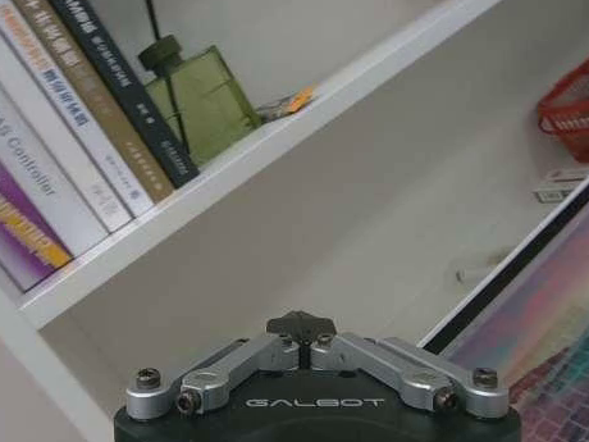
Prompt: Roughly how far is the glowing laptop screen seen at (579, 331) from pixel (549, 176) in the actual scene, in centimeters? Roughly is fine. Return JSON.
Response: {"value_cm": 51}

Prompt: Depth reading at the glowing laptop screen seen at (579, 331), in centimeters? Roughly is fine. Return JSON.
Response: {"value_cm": 35}

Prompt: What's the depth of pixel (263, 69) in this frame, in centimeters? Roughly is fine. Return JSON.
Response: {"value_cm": 62}

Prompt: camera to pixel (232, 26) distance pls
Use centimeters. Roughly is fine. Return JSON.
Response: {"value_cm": 60}

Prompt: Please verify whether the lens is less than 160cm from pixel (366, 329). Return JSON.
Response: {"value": true}

